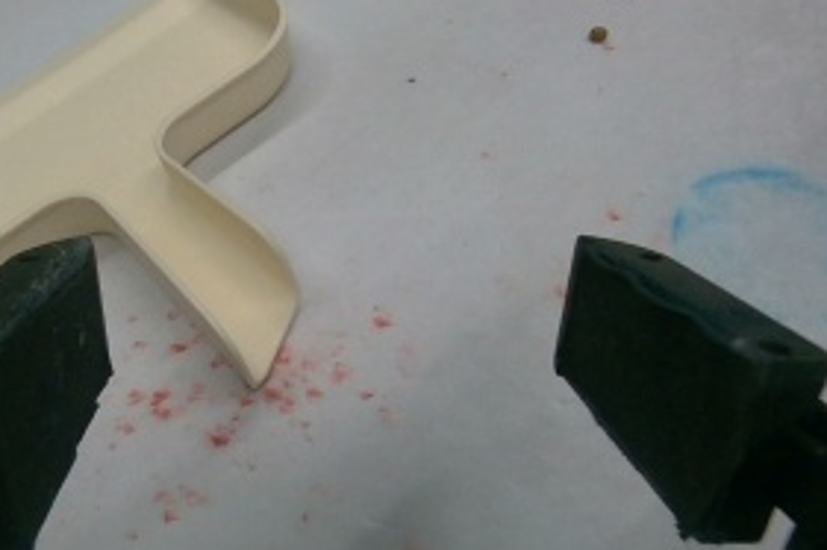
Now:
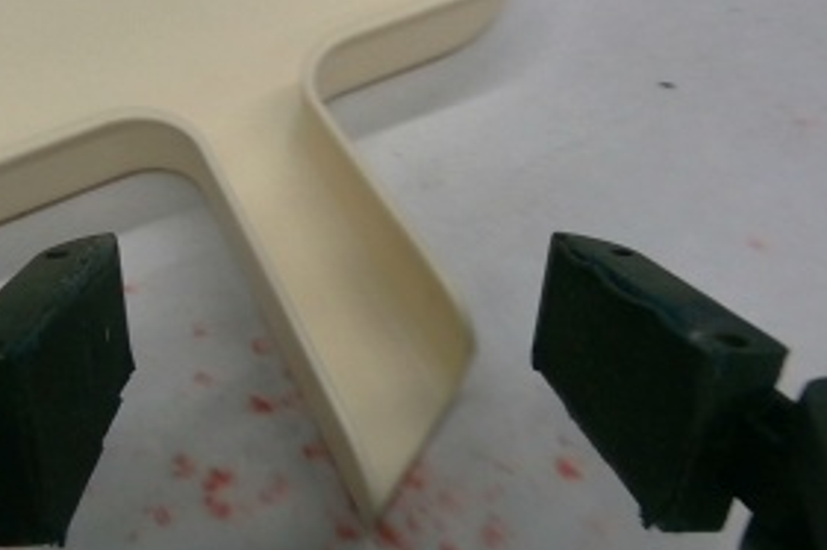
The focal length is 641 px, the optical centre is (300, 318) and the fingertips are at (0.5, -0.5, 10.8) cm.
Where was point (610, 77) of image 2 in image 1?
[373, 87]
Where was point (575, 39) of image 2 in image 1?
[346, 70]
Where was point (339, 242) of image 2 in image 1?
[212, 242]
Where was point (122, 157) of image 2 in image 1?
[58, 230]
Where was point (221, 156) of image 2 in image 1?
[122, 212]
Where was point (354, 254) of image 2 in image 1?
[223, 246]
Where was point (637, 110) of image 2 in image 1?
[395, 101]
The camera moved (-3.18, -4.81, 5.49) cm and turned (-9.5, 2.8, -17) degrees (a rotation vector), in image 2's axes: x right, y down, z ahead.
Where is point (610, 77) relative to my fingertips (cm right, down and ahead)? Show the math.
Match in image 1: (373, 87)
Lens distortion: small
With the camera's turn undone = (373, 87) rotated by (9.5, -2.8, 17) degrees = (431, -8)
Disparity in x = 431 - 610 = -179 px
Pixels from centre = 431 - 300 = 131 px
Depth = (focal length × move right - pixels from centre × move ahead) / disparity = (641 × (-3.18) - 131 × 5.49) / (-179) = (-2038.38 - 719.19) / (-179) = -2757.57 / (-179) = 15.4 cm
Right of the camera = (x - centre x) × depth / focal length = (610 - 300) × 15.4 / 641 = 7.4 cm
Down from the camera = (y - centre y) × depth / focal length = (77 - 318) × 15.4 / 641 = -5.8 cm
From the fingertips = (right, down, depth) - fingertips = (7.4, -5.8, 15.4) - (0.5, -0.5, 10.8) = (6.9, -5.3, 4.6) cm
Is that point where the fingertips would close? no
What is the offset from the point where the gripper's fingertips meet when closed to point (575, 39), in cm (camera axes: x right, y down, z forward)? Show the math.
Match in image 1: (346, 70)
Lens distortion: small
With the camera's turn undone = (346, 70) rotated by (9.5, -2.8, 17) degrees = (410, -36)
Disparity in x = 410 - 575 = -165 px
Pixels from centre = 410 - 300 = 110 px
Depth = (focal length × move right - pixels from centre × move ahead) / disparity = (641 × (-3.18) - 110 × 5.49) / (-165) = (-2038.38 - 603.9) / (-165) = -2642.28 / (-165) = 16.0 cm
Right of the camera = (x - centre x) × depth / focal length = (575 - 300) × 16.0 / 641 = 6.9 cm
Down from the camera = (y - centre y) × depth / focal length = (39 - 318) × 16.0 / 641 = -7.0 cm
From the fingertips = (right, down, depth) - fingertips = (6.9, -7.0, 16.0) - (0.5, -0.5, 10.8) = (6.4, -6.5, 5.2) cm
Is that point where the fingertips would close? no
